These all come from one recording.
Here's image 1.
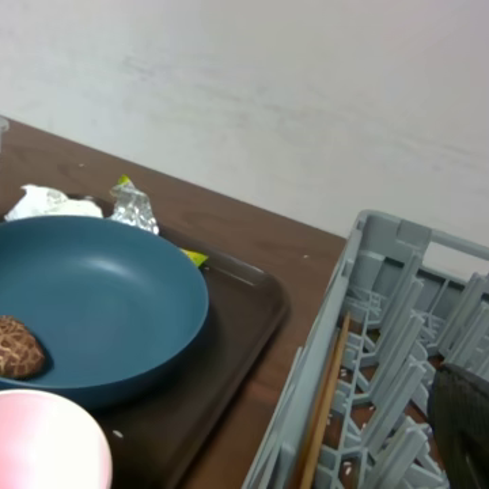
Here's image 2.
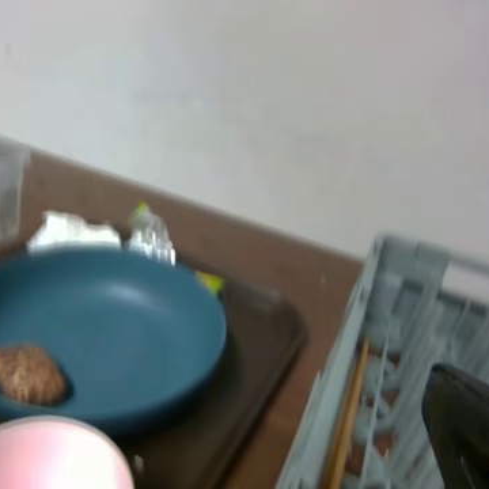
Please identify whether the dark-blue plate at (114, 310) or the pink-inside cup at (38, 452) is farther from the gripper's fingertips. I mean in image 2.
The dark-blue plate
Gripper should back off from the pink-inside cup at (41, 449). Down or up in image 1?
Up
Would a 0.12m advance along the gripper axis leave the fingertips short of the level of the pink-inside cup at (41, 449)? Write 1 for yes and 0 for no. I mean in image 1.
0
